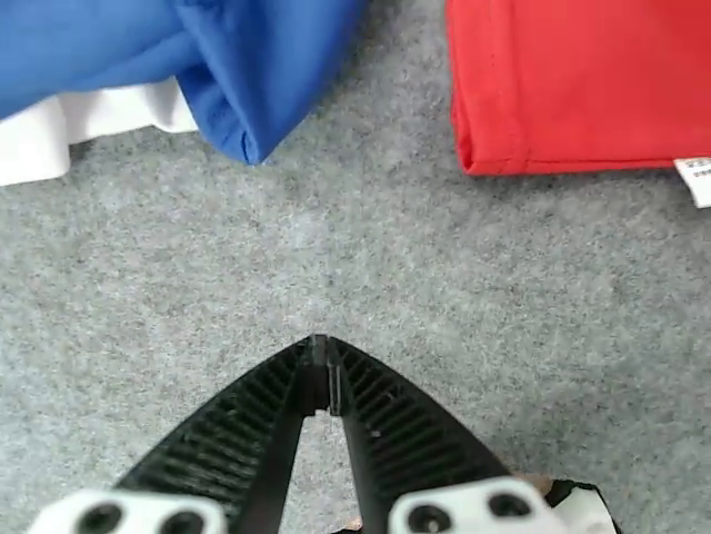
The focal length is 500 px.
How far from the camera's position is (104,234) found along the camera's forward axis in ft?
0.632

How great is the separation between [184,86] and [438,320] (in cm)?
12.1

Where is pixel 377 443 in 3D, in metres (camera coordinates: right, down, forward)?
(0.006, 0.032, 0.091)

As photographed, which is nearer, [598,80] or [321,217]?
[598,80]

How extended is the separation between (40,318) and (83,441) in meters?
0.060

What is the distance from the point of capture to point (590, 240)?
18.2cm

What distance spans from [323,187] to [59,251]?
10.6 centimetres

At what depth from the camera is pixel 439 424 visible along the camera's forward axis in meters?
0.095

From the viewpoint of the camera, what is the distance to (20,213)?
19.2 centimetres

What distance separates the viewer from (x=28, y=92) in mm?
126

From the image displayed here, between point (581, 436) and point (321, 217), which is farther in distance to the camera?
point (581, 436)

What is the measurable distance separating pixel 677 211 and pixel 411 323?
0.100 metres

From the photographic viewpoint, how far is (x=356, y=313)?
0.196 meters

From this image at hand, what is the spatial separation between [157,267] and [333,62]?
108mm

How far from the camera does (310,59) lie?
0.127 m

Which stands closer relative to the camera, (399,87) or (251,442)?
(251,442)

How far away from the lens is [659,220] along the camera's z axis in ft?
0.583

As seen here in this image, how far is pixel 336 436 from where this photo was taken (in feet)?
0.688

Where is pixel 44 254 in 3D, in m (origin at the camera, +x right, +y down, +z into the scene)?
(-0.116, -0.003, 0.197)

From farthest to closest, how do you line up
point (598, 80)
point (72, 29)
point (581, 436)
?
1. point (581, 436)
2. point (598, 80)
3. point (72, 29)

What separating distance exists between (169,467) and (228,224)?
115 millimetres

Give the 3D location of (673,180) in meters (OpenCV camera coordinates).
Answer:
(0.113, -0.028, 0.173)

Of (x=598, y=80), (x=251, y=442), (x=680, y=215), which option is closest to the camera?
(x=251, y=442)
